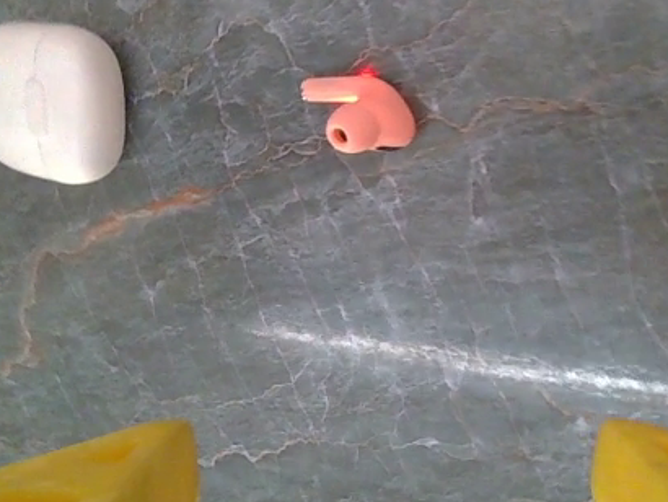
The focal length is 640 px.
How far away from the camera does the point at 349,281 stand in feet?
0.590

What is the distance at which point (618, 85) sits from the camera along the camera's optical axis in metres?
0.137

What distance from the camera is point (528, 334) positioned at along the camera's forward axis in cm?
16.2

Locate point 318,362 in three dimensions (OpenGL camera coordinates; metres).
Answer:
(-0.004, -0.033, -0.192)

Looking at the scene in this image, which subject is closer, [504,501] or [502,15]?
[502,15]

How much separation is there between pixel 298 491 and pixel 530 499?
0.074 metres

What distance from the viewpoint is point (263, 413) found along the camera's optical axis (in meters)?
0.206

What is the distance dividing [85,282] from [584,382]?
16.1 centimetres

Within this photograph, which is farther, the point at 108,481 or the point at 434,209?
the point at 434,209

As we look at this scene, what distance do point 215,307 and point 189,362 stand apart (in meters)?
0.024

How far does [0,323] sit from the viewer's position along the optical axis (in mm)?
246

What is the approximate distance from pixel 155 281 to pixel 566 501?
0.138 metres

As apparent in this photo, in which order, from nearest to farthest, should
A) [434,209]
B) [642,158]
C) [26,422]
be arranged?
[642,158], [434,209], [26,422]

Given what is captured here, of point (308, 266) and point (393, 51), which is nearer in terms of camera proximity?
point (393, 51)

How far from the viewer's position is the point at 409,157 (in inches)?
6.39

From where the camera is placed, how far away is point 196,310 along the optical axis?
0.206 meters

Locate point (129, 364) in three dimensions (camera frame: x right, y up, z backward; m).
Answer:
(-0.068, -0.038, -0.225)

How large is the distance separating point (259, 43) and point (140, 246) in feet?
0.254

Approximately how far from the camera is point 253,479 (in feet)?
0.708

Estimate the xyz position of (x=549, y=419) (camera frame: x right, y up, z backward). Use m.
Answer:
(0.057, -0.044, -0.166)

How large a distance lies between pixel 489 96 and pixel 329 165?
0.047 m

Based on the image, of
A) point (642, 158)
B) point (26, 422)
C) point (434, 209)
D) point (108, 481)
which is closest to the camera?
point (108, 481)

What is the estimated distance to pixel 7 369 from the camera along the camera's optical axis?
252 millimetres
